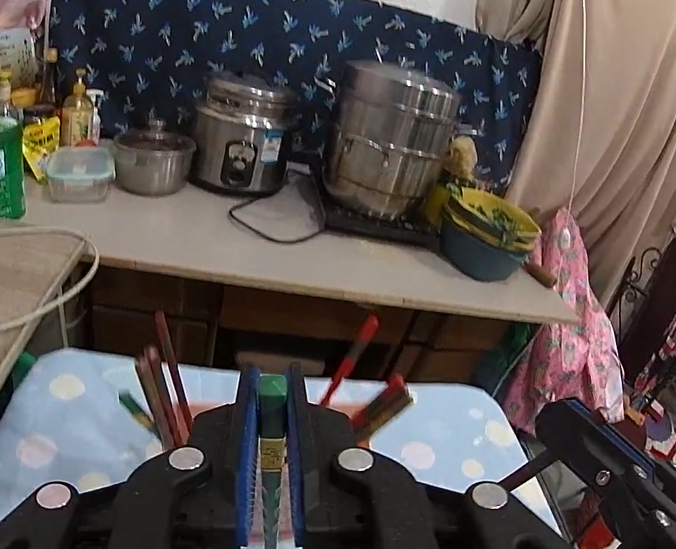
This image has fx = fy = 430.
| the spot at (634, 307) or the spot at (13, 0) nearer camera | The spot at (13, 0). |
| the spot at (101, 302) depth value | 32in. |
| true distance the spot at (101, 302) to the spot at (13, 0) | 31in. |
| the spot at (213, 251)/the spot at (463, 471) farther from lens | The spot at (213, 251). |
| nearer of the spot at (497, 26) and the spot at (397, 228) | The spot at (397, 228). |
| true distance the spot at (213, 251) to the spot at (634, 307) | 56in. |
